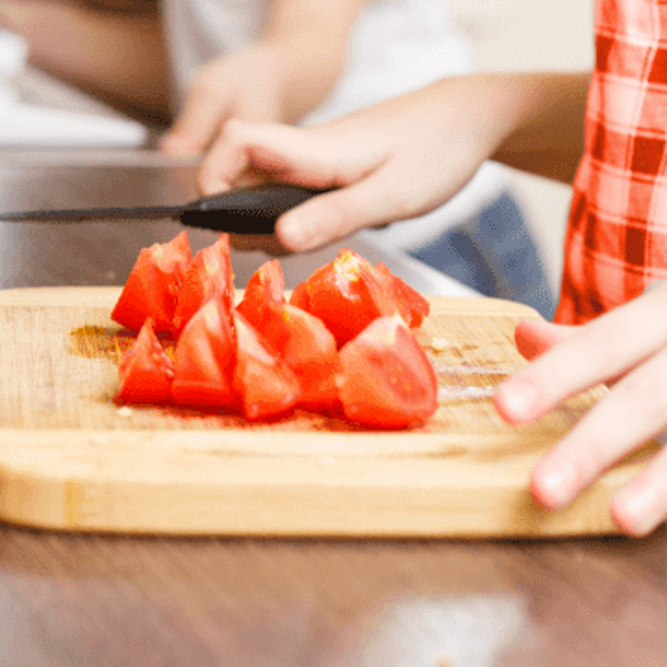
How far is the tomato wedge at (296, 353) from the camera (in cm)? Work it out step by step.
Edge pixels: (280, 303), (337, 411)
Real size ≈ 5.4 cm
Apparent size = √((337 − 280)² + (411 − 303)²) = 122 px
Focal length ≈ 1450 px
Distance = focal length × real size ÷ apparent size = 1450 × 5.4 ÷ 122 = 64.2 cm
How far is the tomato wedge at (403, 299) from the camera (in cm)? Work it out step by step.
Edge pixels: (374, 264), (420, 327)
Real size ≈ 4.2 cm
Apparent size = √((420 − 374)² + (327 − 264)²) = 78 px
Distance = focal length × real size ÷ apparent size = 1450 × 4.2 ÷ 78 = 78.1 cm
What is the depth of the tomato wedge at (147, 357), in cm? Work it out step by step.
Edge pixels: (148, 319), (139, 404)
Real size ≈ 3.8 cm
Apparent size = √((148 − 139)² + (404 − 319)²) = 85 px
Distance = focal length × real size ÷ apparent size = 1450 × 3.8 ÷ 85 = 64.8 cm
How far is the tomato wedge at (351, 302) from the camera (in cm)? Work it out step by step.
Edge pixels: (336, 255), (420, 326)
Real size ≈ 5.4 cm
Apparent size = √((420 − 336)² + (326 − 255)²) = 110 px
Distance = focal length × real size ÷ apparent size = 1450 × 5.4 ÷ 110 = 71.2 cm
